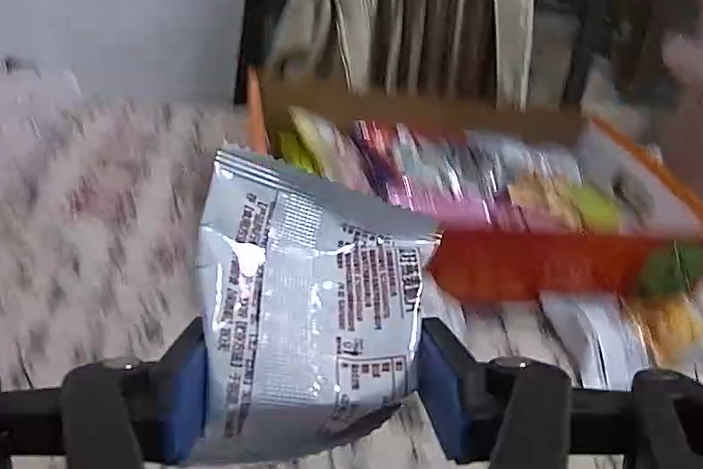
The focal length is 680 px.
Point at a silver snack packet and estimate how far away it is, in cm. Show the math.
Pixel: (312, 271)
Endpoints: (301, 455), (323, 179)
Size in the image = √((323 − 301)² + (455 − 179)²) = 277 px
True size ≈ 5.8 cm
Depth = focal length × true size / size in the image = 680 × 5.8 / 277 = 14.2 cm
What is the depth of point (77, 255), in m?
0.41
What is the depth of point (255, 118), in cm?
46.5
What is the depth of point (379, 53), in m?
1.34
